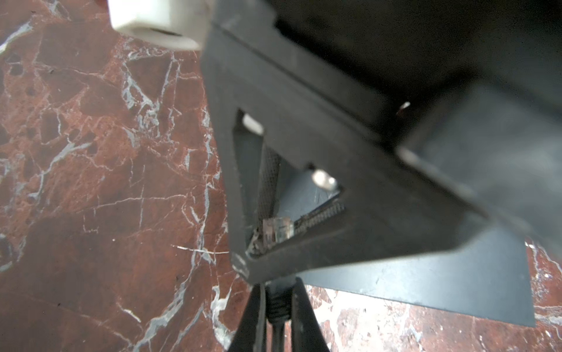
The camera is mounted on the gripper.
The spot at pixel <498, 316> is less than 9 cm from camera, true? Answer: No
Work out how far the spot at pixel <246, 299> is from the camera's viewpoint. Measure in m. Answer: The depth is 0.133 m.
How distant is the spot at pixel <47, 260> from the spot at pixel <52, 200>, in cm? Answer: They're about 3.9 cm apart.
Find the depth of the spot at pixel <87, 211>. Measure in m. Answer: Approximately 0.144 m.
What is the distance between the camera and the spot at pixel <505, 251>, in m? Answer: Its depth is about 0.122 m.
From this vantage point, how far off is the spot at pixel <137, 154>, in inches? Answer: 6.1 in from the camera.
